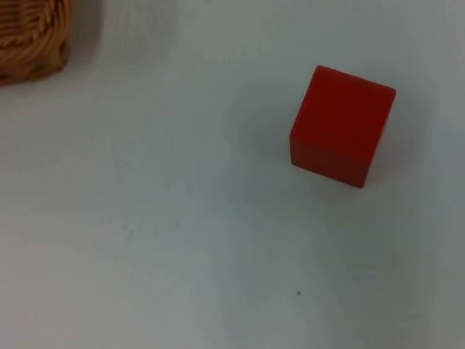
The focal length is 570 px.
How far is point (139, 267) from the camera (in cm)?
36.1
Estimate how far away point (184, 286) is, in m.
0.357
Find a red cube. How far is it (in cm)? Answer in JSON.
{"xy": [342, 125], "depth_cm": 32.8}
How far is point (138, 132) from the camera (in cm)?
38.4
